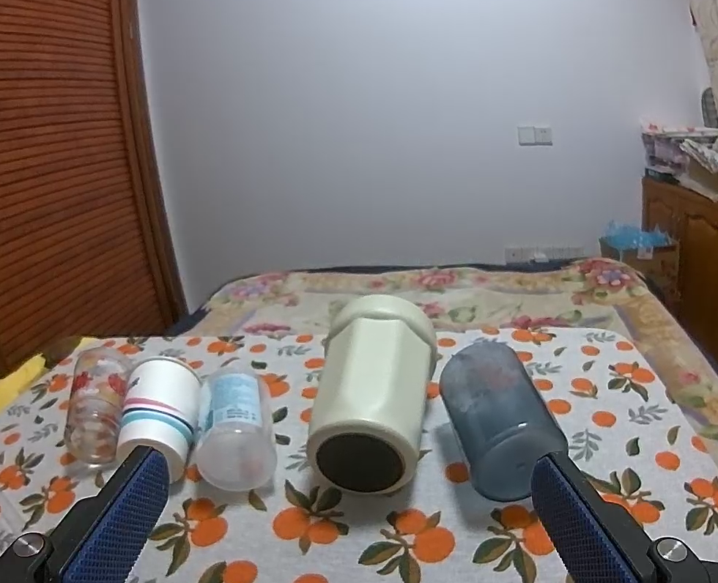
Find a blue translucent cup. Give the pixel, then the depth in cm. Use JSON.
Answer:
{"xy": [497, 416], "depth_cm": 24.8}

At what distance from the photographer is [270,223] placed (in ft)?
7.66

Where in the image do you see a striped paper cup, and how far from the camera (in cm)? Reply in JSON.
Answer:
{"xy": [154, 409], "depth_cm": 29.0}

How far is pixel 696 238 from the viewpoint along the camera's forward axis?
4.806 ft

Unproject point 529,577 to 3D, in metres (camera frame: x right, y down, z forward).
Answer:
(0.093, 0.152, 0.194)

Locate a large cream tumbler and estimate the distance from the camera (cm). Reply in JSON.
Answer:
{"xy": [371, 394], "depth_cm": 26.1}

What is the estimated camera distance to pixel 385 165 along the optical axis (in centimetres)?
215.0

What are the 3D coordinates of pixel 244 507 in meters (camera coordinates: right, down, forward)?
(-0.076, 0.142, 0.266)

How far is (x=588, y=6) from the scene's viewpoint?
1698 millimetres

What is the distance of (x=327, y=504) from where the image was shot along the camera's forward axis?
267 millimetres

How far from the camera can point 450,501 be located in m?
0.26

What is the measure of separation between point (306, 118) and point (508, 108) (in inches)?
38.79

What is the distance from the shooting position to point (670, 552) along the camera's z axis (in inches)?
2.33

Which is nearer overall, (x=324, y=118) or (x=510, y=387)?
(x=510, y=387)

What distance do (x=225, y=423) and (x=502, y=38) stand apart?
218.5 cm

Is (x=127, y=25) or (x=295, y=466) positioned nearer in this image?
(x=295, y=466)

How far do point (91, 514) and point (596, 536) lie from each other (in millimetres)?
104

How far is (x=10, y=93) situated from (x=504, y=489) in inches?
46.28

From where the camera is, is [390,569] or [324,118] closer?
[390,569]

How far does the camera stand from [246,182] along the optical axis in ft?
7.45
